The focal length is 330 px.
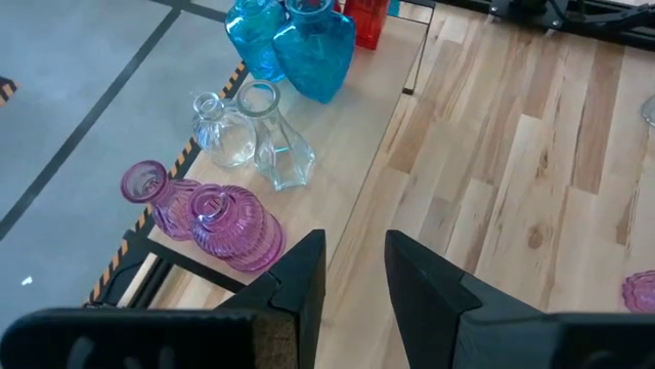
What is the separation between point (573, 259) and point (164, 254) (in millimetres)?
519

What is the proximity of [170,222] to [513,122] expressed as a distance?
0.529m

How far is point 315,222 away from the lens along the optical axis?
0.353 metres

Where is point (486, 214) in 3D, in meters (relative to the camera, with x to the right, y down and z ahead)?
(0.233, 0.041, 0.489)

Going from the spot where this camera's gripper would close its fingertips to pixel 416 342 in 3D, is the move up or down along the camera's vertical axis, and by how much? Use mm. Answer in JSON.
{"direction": "down", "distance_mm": 19}

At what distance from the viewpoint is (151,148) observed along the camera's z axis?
5.181ft

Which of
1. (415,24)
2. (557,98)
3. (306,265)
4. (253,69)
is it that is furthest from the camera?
(557,98)

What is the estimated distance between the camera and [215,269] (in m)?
0.313

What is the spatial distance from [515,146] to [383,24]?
288 millimetres

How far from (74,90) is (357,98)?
198.7cm

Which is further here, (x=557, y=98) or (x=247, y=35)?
(x=557, y=98)

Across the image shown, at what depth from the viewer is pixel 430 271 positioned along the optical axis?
75mm

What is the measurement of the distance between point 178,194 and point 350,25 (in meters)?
0.234

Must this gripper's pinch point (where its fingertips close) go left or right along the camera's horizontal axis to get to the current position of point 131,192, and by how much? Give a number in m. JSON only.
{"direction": "left", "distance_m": 0.165}

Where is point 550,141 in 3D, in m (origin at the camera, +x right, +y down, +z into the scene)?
(0.353, -0.072, 0.526)

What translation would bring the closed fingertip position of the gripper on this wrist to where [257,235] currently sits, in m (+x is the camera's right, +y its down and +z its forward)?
(-0.069, 0.020, 0.163)

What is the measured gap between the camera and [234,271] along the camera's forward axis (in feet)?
1.032

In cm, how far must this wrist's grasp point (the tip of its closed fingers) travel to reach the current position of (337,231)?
24.0

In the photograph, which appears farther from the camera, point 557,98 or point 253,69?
point 557,98

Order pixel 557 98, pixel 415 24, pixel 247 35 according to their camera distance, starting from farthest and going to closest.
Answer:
pixel 557 98 > pixel 415 24 > pixel 247 35

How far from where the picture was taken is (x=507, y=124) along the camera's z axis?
21.40 inches

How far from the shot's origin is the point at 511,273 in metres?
0.456

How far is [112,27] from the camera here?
191.1cm

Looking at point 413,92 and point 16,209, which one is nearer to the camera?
point 413,92

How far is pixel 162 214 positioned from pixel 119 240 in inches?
54.05

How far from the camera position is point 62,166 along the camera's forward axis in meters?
1.579

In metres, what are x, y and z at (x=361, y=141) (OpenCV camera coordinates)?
(0.037, -0.053, 0.385)
